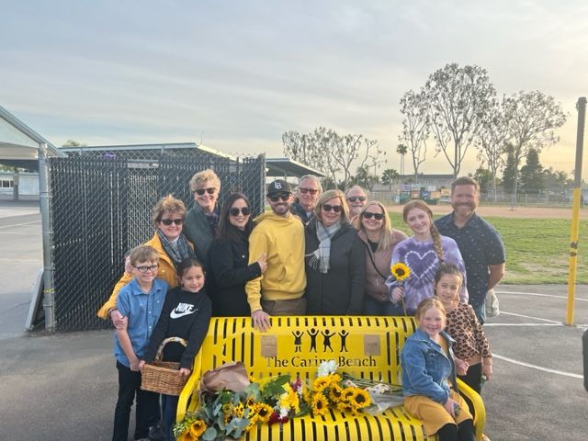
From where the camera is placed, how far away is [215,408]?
2.99 meters

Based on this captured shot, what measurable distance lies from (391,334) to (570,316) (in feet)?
15.8

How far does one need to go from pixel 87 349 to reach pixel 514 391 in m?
5.12

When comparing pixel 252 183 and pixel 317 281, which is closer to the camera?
pixel 317 281

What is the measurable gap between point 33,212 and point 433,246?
36.0 m

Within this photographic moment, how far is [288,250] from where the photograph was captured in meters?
3.74

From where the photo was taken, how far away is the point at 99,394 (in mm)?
4520

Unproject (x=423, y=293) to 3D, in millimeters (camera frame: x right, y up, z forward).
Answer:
(1080, -611, 3727)

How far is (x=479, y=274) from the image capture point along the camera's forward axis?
4074 mm

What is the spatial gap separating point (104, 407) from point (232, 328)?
166cm

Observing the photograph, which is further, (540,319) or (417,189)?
(417,189)

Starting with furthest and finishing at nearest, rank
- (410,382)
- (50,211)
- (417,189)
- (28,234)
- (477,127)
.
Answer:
(417,189), (477,127), (28,234), (50,211), (410,382)

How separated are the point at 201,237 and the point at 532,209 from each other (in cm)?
4975

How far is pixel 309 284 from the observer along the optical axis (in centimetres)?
388

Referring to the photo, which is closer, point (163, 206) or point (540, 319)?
point (163, 206)

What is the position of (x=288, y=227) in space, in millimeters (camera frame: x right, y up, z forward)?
(-43, -59, 3793)

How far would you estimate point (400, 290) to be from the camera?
3.73 meters

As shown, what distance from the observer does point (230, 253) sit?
367 centimetres

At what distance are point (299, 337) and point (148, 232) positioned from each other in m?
4.01

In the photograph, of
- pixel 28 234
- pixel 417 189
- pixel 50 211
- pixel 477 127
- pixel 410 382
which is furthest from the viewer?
pixel 417 189

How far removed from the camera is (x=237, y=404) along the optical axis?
3.00 m

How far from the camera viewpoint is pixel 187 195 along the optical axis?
6.86m

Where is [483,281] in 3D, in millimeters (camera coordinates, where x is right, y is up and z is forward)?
(1741, -561, 4086)
